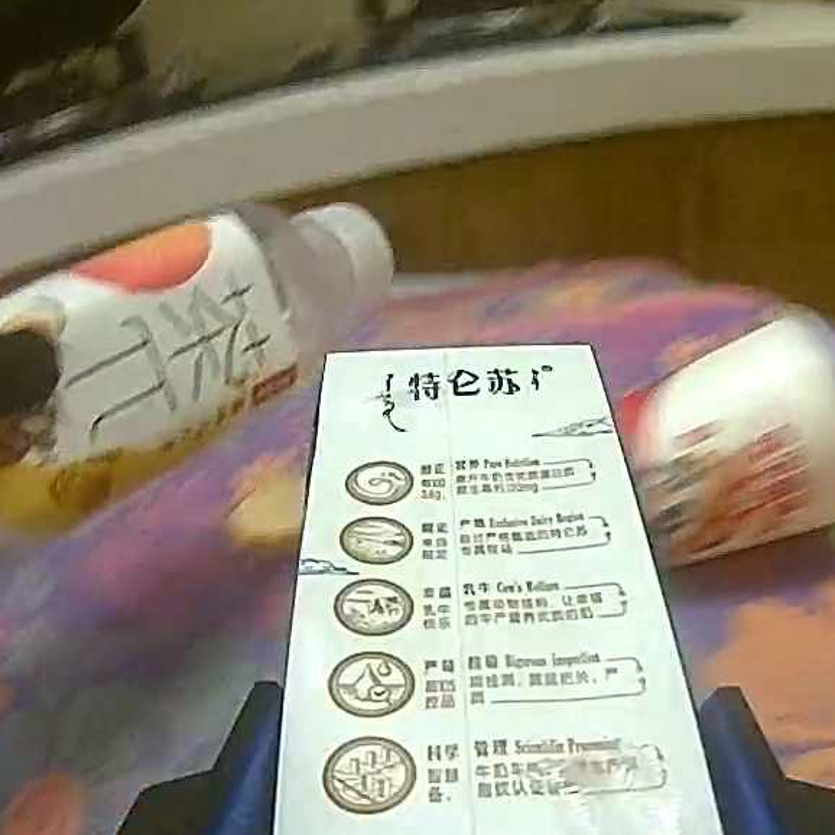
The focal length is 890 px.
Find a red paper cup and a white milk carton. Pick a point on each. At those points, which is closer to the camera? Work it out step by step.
Red paper cup: pixel (749, 460), depth ≈ 24.1 cm
White milk carton: pixel (496, 655), depth ≈ 11.6 cm
Depths: 11.6 < 24.1
Closer to the camera: white milk carton
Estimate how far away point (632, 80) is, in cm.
50.8
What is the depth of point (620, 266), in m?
0.47
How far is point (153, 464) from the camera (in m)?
0.21
